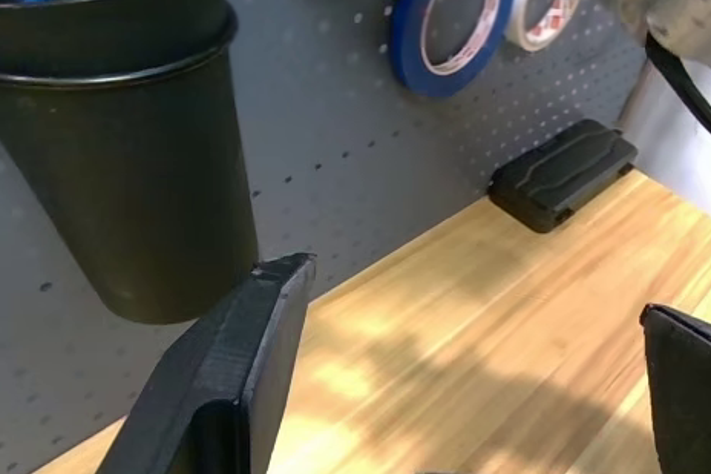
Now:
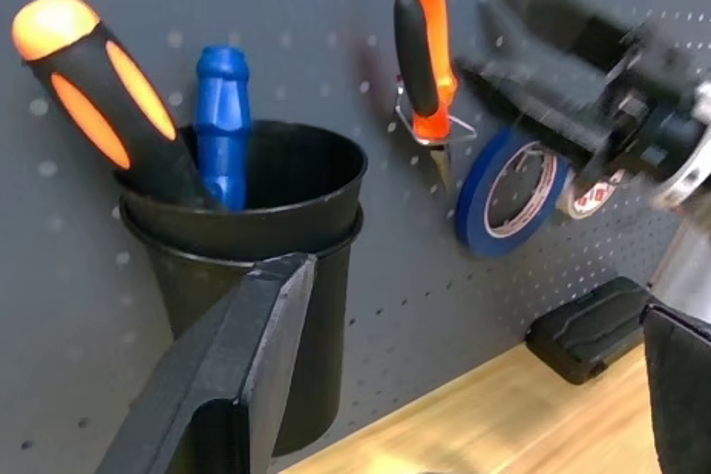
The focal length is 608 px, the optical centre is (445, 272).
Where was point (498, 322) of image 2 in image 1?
[455, 175]
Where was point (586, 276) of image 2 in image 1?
[548, 120]
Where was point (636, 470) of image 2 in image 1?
[605, 312]
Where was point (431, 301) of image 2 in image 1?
[375, 153]
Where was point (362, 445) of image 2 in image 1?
[323, 312]
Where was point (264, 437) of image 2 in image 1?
on the gripper
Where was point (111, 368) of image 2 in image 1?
[1, 248]
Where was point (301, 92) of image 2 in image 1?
out of view
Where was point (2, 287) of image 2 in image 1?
out of view
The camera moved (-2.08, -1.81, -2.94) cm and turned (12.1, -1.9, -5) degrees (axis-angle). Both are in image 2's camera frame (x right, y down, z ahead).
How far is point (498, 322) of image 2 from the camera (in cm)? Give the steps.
Same point in image 1: (455, 175)
Lens distortion: small
With the camera's turn undone = (455, 175) rotated by (-12.1, 1.9, 5) degrees = (478, 306)
Disparity in x = 478 - 498 = -20 px
Pixels from centre = 478 - 445 = 33 px
Depth = (focal length × move right - pixels from centre × move ahead) / disparity = (608 × (-2.08) - 33 × (-2.94)) / (-20) = (-1264.64 - (-97.02)) / (-20) = -1167.62 / (-20) = 58.4 cm
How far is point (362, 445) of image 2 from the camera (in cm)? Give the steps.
Same point in image 1: (323, 312)
Lens distortion: small
With the camera's turn undone = (323, 312) rotated by (-12.1, 1.9, 5) degrees = (331, 433)
Disparity in x = 331 - 362 = -31 px
Pixels from centre = 331 - 445 = -114 px
Depth = (focal length × move right - pixels from centre × move ahead) / disparity = (608 × (-2.08) - (-114) × (-2.94)) / (-31) = (-1264.64 - 335.16) / (-31) = -1599.8 / (-31) = 51.6 cm
